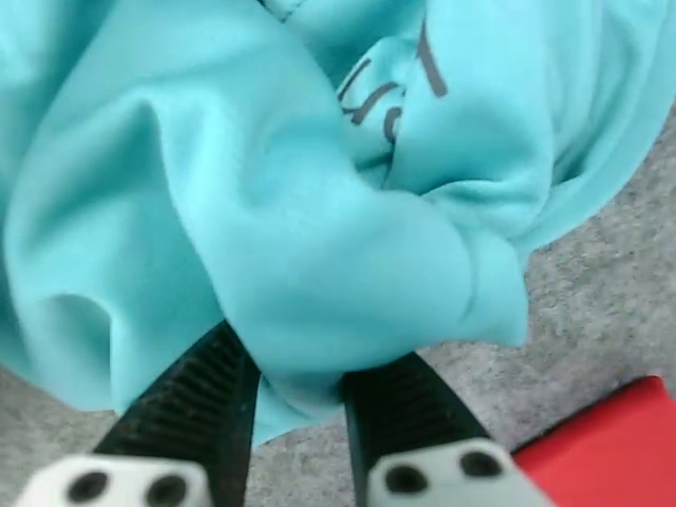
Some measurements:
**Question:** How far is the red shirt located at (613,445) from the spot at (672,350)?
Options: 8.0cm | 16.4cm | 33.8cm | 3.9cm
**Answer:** 3.9cm

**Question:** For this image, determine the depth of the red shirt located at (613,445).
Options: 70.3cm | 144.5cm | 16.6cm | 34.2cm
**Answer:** 16.6cm

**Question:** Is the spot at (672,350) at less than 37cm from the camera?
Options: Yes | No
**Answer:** Yes

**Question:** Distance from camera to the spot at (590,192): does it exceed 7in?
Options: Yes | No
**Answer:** No

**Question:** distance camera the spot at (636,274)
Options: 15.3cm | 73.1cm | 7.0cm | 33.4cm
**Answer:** 15.3cm

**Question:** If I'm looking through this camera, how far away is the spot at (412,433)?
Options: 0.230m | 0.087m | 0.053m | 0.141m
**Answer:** 0.087m

